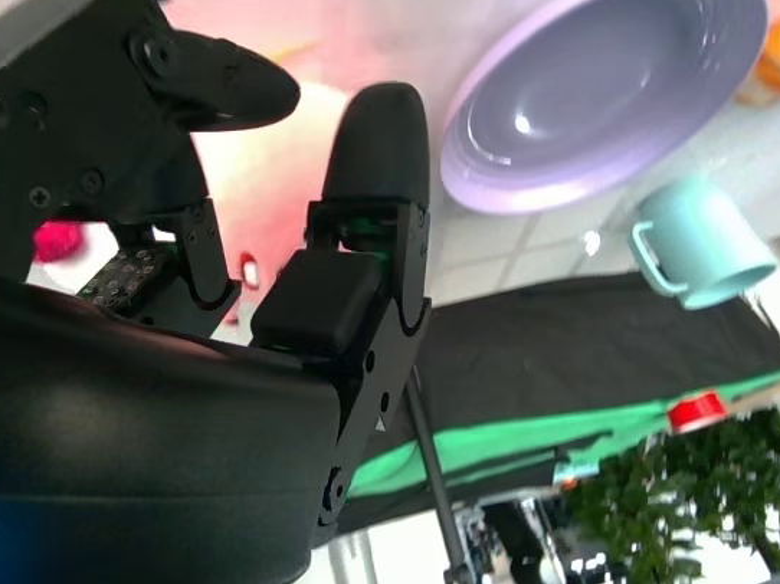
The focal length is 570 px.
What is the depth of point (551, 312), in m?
0.97
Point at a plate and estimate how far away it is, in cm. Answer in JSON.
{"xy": [610, 84], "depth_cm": 35.4}
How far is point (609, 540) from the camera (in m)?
3.90
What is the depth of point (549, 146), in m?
0.39
